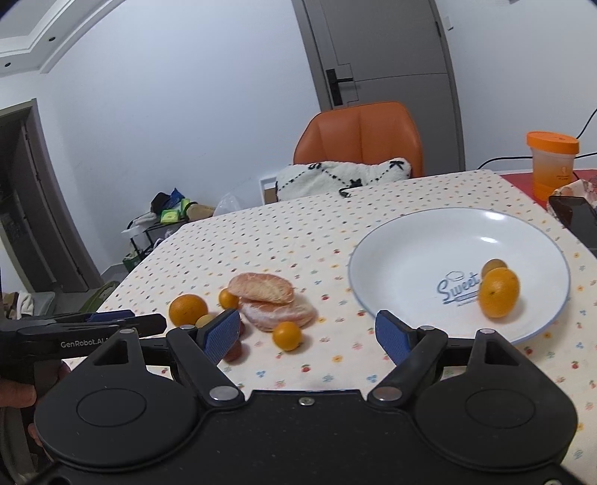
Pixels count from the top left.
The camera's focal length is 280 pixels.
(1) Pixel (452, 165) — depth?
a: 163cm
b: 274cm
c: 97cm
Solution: a
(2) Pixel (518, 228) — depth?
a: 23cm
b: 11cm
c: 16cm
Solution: a
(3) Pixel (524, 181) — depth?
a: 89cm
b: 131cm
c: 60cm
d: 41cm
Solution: d
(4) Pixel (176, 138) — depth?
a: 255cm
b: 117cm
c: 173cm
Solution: c
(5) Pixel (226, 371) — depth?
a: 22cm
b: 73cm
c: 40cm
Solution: a
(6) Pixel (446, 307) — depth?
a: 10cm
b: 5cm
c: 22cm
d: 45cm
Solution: c
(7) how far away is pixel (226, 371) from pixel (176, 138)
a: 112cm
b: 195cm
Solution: b
